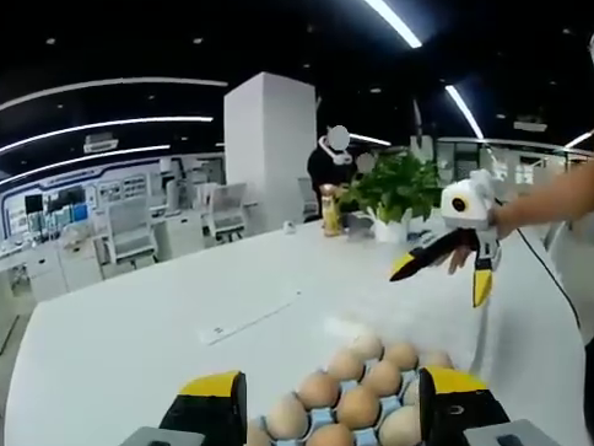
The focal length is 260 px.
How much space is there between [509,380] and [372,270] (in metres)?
0.462

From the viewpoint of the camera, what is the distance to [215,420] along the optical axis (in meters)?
0.062

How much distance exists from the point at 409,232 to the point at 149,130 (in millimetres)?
5171

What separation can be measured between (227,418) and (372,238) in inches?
37.72

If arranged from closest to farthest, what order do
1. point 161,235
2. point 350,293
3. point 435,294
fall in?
1. point 435,294
2. point 350,293
3. point 161,235

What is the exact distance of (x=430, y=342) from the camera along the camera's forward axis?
0.305 meters

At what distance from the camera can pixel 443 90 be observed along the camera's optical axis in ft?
11.020

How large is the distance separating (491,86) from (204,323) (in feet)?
15.223

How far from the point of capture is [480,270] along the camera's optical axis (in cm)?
25.6

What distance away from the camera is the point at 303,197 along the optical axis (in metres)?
3.157

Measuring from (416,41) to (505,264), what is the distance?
2.559 metres

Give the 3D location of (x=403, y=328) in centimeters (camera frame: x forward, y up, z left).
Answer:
(34.9, -16.0, -16.0)

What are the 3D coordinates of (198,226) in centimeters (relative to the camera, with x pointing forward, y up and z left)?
(263.0, -2.0, 105.3)

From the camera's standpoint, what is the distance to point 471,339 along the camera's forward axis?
293mm

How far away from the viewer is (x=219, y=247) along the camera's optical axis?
1.049 m

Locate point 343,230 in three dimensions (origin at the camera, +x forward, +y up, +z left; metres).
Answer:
(1.072, -0.030, -0.191)

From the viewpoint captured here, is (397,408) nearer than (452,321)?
Yes

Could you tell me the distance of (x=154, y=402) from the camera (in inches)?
9.53

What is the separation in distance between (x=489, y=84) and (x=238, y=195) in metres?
4.051

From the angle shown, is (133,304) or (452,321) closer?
(452,321)

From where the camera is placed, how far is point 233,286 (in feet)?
2.047

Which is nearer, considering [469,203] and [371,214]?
[469,203]

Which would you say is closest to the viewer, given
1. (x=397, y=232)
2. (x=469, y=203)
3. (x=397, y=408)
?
(x=397, y=408)
